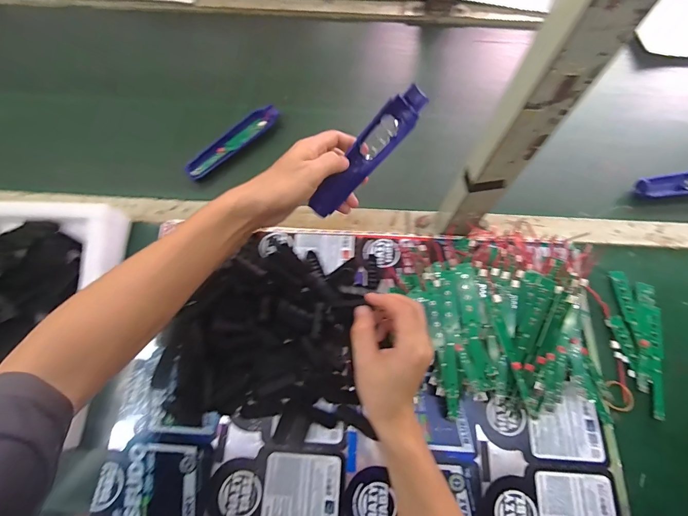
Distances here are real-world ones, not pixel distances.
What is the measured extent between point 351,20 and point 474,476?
755 millimetres

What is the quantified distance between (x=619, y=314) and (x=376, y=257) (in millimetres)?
323

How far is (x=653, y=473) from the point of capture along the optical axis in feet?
1.40

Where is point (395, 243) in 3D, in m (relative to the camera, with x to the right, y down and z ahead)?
(0.071, -0.020, 0.486)

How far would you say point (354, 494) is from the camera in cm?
38.0

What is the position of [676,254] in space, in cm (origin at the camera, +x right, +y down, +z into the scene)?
(47.3, -0.5, 50.6)

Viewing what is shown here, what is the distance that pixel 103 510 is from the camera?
36.9 centimetres

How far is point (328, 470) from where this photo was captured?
389 millimetres

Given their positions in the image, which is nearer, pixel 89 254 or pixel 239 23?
pixel 89 254

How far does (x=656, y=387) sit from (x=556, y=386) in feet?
0.45

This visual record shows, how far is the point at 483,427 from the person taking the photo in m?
0.41

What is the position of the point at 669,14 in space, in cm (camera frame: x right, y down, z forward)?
(62.1, -46.5, 67.8)

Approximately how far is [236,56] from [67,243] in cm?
54.8

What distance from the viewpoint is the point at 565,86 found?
0.26m

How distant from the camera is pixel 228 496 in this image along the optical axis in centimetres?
38.0

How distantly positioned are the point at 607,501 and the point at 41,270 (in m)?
0.70

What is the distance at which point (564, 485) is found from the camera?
0.38 meters

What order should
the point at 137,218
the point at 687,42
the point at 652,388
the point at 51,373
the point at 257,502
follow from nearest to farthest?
the point at 51,373 → the point at 257,502 → the point at 652,388 → the point at 137,218 → the point at 687,42

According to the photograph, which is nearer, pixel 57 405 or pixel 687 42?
pixel 57 405

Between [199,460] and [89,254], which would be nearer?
[199,460]

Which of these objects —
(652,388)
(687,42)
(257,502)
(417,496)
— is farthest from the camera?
(687,42)

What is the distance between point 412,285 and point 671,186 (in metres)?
0.45

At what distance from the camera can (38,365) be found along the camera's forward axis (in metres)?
0.27
